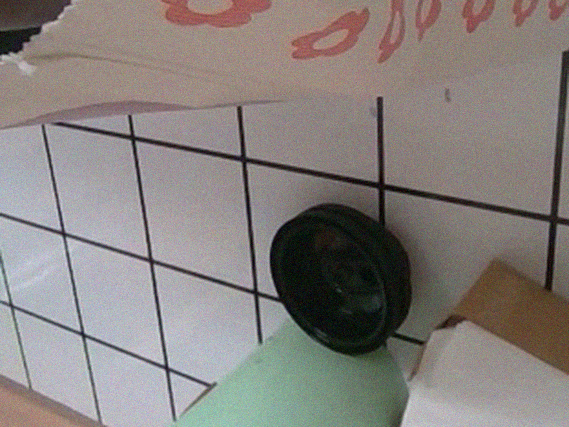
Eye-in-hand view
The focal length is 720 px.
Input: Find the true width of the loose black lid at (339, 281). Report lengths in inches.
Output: 3.4 in
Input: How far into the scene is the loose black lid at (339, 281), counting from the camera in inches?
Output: 17.4 in
